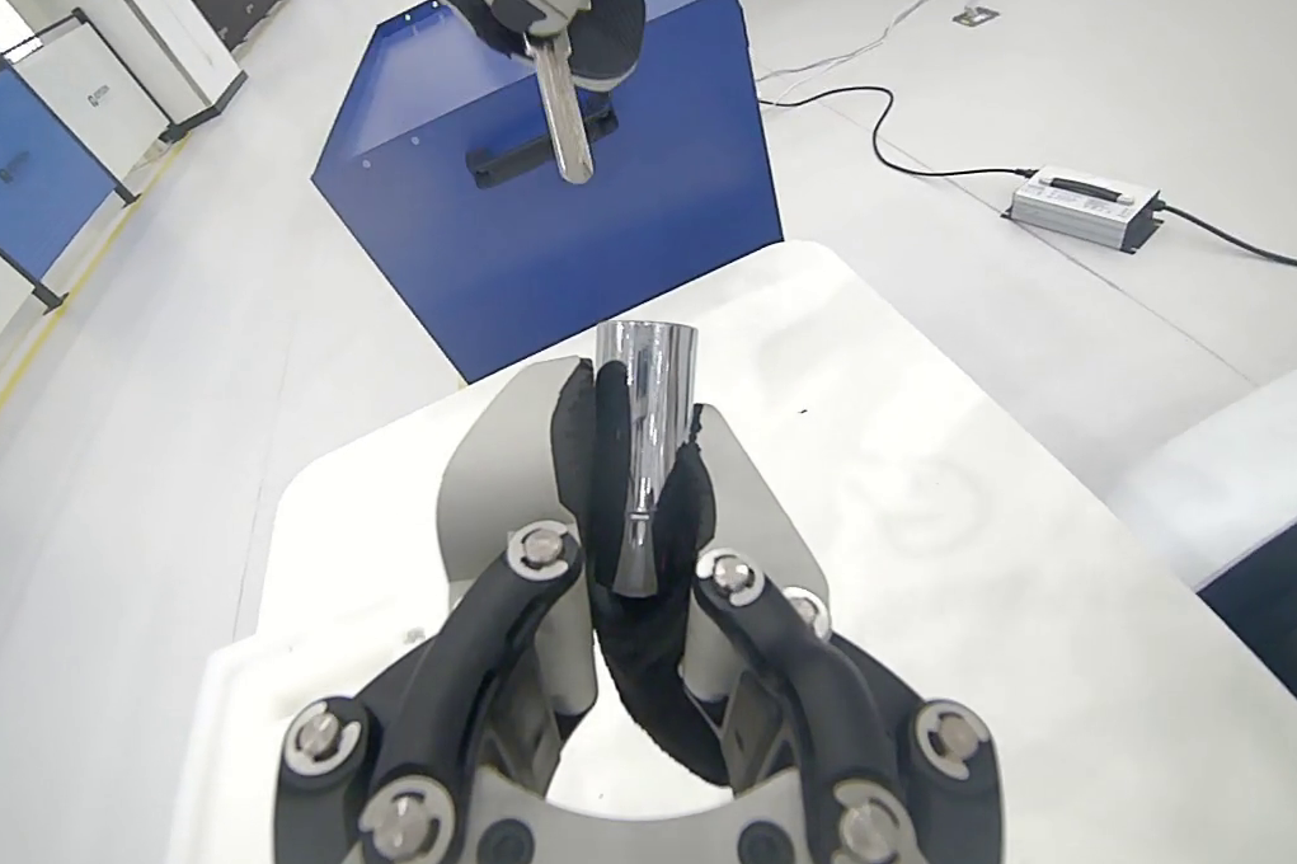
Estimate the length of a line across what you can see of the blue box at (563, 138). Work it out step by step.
True span ≈ 40.1 cm
Endpoints: (355, 235), (747, 54)
Span in pixels = sqrt((747 - 355)^2 + (235 - 54)^2) = 432 px
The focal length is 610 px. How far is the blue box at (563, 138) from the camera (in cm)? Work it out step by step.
Distance from the camera = focal length * true span / span in pixels = 610 * 40.1 / 432 = 56.6 cm
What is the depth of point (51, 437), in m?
2.323
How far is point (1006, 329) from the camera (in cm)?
122.4
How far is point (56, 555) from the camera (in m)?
1.764
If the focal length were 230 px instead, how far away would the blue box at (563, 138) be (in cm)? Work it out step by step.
Distance from the camera = focal length * true span / span in pixels = 230 * 40.1 / 432 = 21.3 cm
